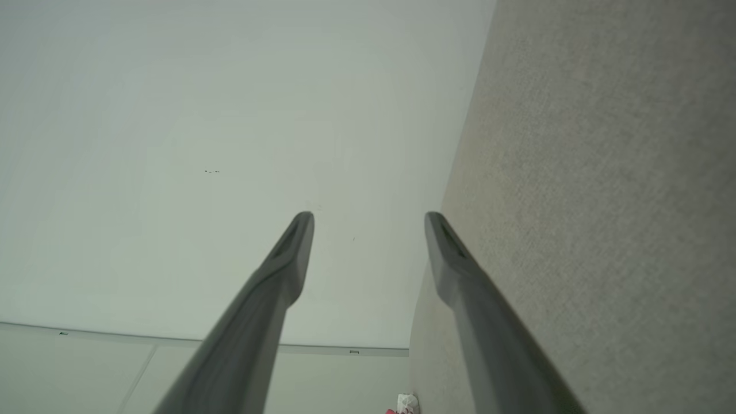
From the spot at pixel (244, 57), how far is the spot at pixel (213, 225)?
A) 32 cm B) 46 cm
B
What's the z-distance of the spot at pixel (244, 57) from the camera?
A) 98 cm B) 53 cm
B
i need the depth for the spot at pixel (68, 283)
A) 96 cm B) 185 cm
A
How far off is the spot at pixel (384, 263) from the spot at pixel (248, 255)?
A) 41 cm B) 78 cm
A
Depth to the spot at pixel (248, 255), please.
A) 40 cm B) 84 cm
B
